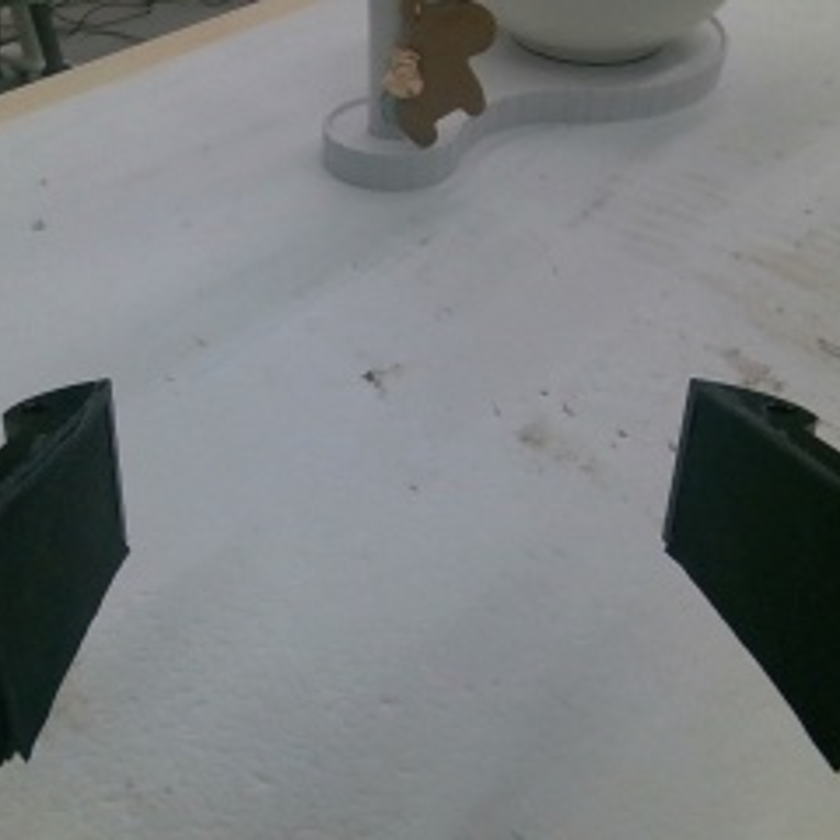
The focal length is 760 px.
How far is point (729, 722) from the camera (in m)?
0.159
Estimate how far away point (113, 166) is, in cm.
32.5
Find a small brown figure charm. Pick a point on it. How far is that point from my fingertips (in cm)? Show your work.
Where the fingertips would meet: pixel (394, 470), depth ≈ 11.4 cm
Small brown figure charm: pixel (435, 85), depth ≈ 28.5 cm
Forward = object depth - fingertip depth = 28.5 - 11.4 = 17.1 cm
Right of the fingertips ≈ 3.0 cm
Down from the fingertips ≈ -13.3 cm
Total distance = √(forward² + right² + down²) = √(17.1² + 3.0² + (-13.3)²) = 21.9 cm
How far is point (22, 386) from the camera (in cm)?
23.2
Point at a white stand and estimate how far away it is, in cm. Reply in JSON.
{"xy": [537, 89], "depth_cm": 33.5}
